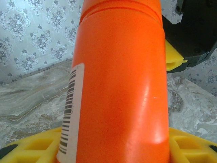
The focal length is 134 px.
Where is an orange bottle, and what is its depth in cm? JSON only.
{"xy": [118, 85], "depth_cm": 5.5}
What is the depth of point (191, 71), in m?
0.640
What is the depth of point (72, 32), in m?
0.493
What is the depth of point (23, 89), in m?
0.397
